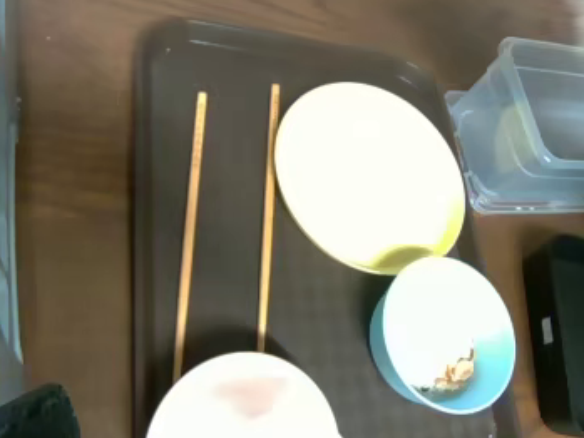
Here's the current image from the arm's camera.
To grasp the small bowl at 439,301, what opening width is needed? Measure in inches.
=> Looks like 4.6 in.
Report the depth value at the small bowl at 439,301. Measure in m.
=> 0.463 m from the camera.
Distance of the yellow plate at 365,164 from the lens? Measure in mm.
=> 494 mm or so.
